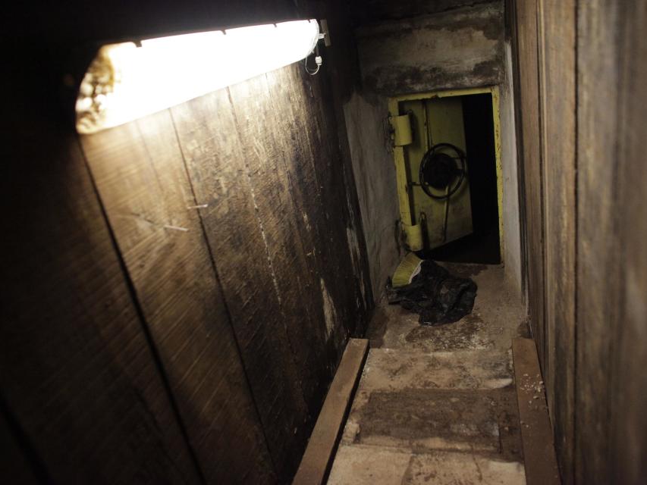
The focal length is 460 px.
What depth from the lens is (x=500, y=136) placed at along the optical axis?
4696 millimetres

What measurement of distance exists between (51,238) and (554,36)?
1662 millimetres

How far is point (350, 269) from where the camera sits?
3998 mm

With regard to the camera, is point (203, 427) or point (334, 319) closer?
point (203, 427)

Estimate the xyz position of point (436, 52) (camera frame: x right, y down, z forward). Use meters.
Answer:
(1.11, -1.87, 4.50)

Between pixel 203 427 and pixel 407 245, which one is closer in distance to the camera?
pixel 203 427

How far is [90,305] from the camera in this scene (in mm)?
1411

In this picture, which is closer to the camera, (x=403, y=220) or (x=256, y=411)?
(x=256, y=411)

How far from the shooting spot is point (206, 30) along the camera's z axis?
67.4 inches

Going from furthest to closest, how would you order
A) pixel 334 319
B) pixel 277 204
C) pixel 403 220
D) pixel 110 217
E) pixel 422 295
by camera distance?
pixel 403 220 > pixel 422 295 > pixel 334 319 > pixel 277 204 > pixel 110 217

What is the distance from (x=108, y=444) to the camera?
142 centimetres

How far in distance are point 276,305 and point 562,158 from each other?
1657 mm

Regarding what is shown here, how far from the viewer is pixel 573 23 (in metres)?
1.20

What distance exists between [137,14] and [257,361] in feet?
5.44

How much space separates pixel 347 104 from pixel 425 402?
269cm

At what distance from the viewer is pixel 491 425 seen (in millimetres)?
2762

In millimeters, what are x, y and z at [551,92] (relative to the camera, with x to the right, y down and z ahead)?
(794, -526, 1607)

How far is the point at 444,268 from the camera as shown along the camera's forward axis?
5.20m

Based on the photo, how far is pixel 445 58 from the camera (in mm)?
4493

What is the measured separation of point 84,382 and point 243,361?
36.8 inches

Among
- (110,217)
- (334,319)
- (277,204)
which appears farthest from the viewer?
(334,319)

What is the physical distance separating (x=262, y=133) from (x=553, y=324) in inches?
70.2

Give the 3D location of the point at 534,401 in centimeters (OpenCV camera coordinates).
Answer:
(125, 94, 272)
